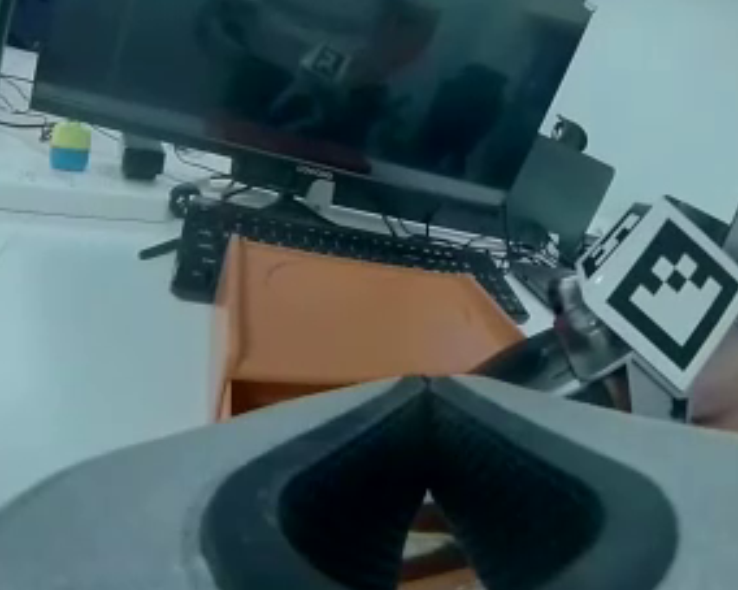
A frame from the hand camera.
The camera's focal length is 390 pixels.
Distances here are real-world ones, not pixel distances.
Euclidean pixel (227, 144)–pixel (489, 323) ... 32.9 centimeters.
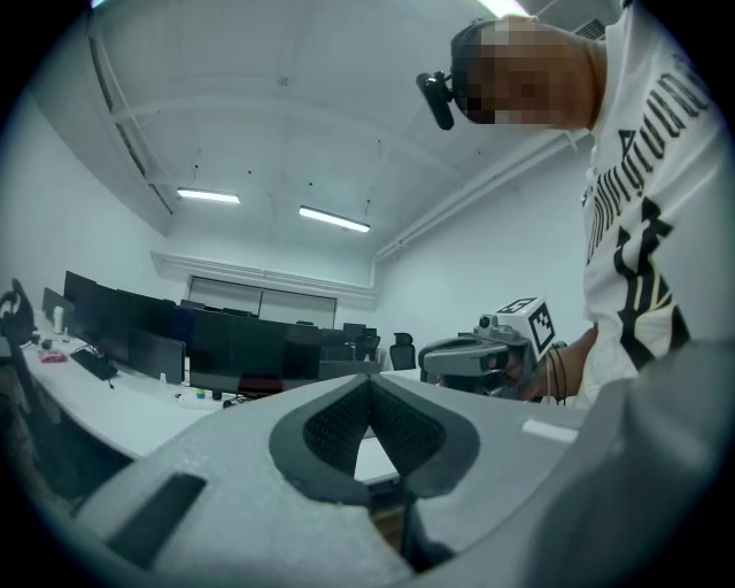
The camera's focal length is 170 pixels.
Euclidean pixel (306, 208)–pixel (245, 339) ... 235.5 centimeters.
